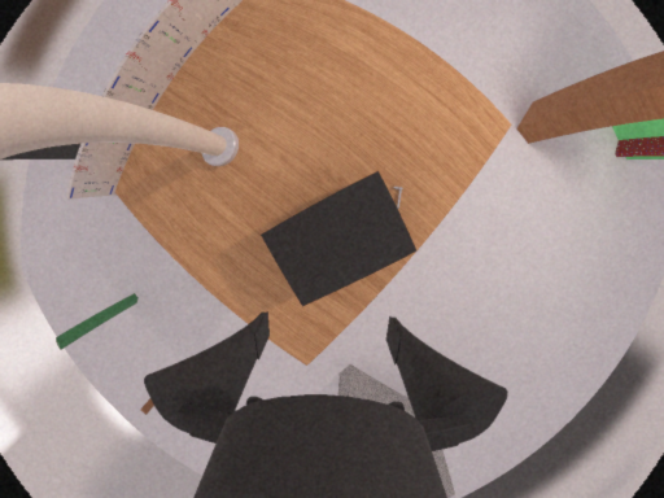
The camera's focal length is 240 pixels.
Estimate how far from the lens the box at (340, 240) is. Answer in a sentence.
Seen from the camera, the box at (340, 240) lies at a depth of 16.0 inches.
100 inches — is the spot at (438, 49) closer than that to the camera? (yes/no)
yes
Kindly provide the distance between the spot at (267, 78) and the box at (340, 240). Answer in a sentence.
A straight line from the spot at (267, 78) to the box at (340, 240) would be 15.8 inches long.
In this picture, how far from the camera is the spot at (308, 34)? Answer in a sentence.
The spot at (308, 34) has a depth from the camera of 16.0 inches.
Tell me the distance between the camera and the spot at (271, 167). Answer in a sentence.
Seen from the camera, the spot at (271, 167) lies at a depth of 19.0 inches.
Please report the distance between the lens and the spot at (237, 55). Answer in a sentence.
From the viewpoint of this photo, the spot at (237, 55) is 16.7 inches away.
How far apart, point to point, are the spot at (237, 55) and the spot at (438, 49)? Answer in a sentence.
The real-world distance between the spot at (237, 55) and the spot at (438, 49) is approximately 52.1 inches.
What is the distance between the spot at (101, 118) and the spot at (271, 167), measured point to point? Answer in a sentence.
The 3D distance between the spot at (101, 118) and the spot at (271, 167) comes to 14.7 inches.
